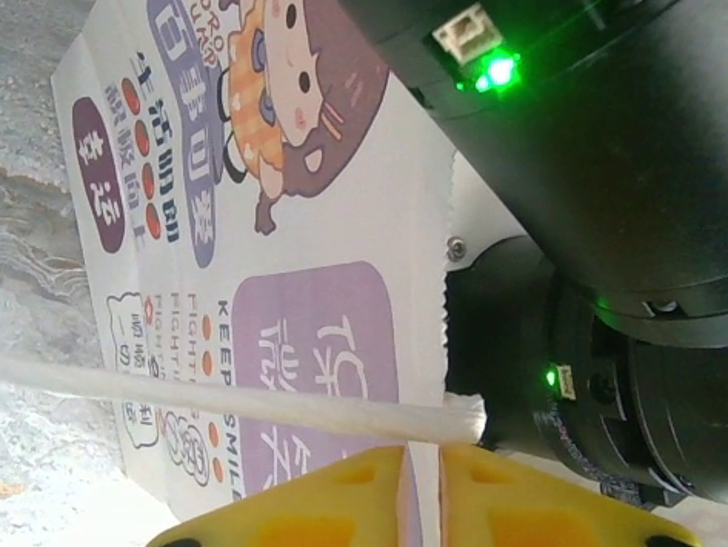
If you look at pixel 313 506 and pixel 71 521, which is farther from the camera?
pixel 71 521

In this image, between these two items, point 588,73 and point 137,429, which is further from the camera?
point 137,429

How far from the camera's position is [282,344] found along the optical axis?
13.9 centimetres

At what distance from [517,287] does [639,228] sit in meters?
0.071

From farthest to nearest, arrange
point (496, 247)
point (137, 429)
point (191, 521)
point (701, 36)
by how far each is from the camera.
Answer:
point (137, 429) → point (496, 247) → point (191, 521) → point (701, 36)

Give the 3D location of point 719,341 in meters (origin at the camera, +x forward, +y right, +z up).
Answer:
(0.075, 0.046, -0.009)

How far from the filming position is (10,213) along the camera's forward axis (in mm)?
302

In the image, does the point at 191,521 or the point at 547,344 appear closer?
the point at 191,521

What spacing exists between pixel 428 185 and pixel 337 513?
5.0 cm

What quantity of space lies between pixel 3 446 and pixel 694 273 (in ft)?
1.044

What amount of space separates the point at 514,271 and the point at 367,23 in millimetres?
84

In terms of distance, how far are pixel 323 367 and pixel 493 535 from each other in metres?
0.062

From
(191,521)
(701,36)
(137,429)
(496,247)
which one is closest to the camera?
(701,36)

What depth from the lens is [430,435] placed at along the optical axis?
95 mm

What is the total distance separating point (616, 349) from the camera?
0.109m

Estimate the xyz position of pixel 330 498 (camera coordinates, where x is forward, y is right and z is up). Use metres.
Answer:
(0.075, -0.004, -0.027)

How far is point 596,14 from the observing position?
1.98 inches

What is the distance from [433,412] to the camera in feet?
0.316

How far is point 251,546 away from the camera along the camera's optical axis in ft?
0.218

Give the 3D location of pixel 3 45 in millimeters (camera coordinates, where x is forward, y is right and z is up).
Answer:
(305, -177, 112)

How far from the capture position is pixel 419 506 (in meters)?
0.100

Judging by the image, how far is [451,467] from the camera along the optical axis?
0.081m

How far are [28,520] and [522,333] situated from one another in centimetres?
27.6
